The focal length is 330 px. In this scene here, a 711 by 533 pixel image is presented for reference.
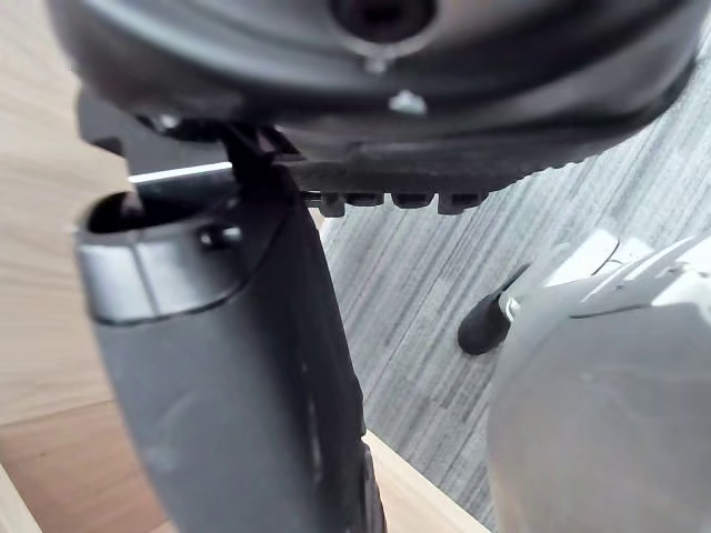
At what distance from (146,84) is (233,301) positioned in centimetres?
3.2

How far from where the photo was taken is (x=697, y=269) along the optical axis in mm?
141

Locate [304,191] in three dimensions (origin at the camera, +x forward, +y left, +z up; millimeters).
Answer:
(92, 16, 22)

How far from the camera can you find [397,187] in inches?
3.19

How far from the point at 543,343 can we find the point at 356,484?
15.4 centimetres

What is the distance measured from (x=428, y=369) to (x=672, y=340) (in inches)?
18.78

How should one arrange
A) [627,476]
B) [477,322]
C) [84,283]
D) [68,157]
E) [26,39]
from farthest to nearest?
[477,322]
[68,157]
[26,39]
[627,476]
[84,283]

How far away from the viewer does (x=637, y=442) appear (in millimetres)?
97

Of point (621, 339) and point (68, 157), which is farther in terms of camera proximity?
point (68, 157)

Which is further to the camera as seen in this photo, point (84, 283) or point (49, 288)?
point (49, 288)

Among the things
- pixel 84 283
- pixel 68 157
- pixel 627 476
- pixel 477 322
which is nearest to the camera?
pixel 84 283

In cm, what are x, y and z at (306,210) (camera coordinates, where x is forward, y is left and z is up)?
(6.7, 1.1, 1.3)

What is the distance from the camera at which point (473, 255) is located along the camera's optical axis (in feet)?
1.83

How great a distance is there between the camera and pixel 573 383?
14.1 cm

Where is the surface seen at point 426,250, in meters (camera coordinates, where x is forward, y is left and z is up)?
(0.590, -0.113, 0.039)

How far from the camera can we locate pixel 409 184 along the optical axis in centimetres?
8.0

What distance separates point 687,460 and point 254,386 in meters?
0.11

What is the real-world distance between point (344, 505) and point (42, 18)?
0.34 meters

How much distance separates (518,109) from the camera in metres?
0.05

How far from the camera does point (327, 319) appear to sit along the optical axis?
0.07 m

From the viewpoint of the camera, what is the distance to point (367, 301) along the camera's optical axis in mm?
625

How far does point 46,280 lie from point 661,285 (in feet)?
1.38

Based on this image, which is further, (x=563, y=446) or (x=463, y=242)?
(x=463, y=242)
